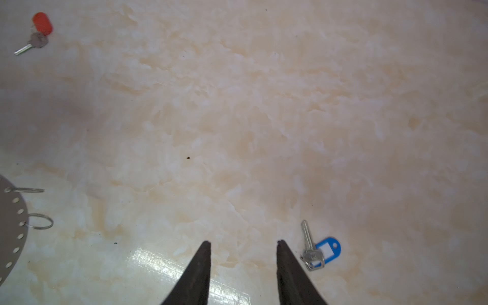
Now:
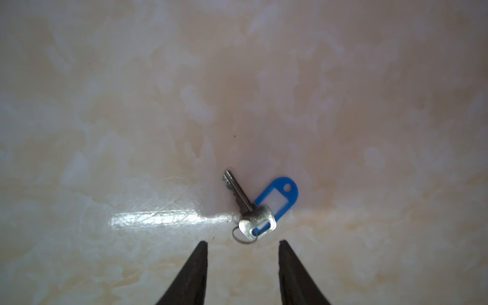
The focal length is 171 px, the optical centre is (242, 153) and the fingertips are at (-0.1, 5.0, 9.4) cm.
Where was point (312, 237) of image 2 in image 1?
[344, 288]
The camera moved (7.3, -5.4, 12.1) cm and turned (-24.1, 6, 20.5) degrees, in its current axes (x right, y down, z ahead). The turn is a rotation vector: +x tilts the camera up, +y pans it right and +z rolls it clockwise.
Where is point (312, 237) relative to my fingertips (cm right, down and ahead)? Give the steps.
Same point in image 1: (344, 288)
Lens distortion: small
Without the rotation = (344, 288) rotated by (24.1, -6, -20.5) degrees = (329, 163)
Disparity in y = 163 - 237 = -74 px
Pixels from centre = 163 - 153 = 10 px
Depth = (focal length * move down - pixels from centre * move ahead) / disparity = (171 * (-5.4) - 10 * 12.1) / (-74) = (-923.4 - 121) / (-74) = -1044.4 / (-74) = 14.1 cm
Right of the camera ~ 5.8 cm
Down from the camera ~ 6.5 cm
Offset = (right, down, depth) - fingertips = (5.8, 6.5, 14.1) - (-0.1, 5.0, 9.4) = (5.9, 1.5, 4.7) cm
Between the fingers? no
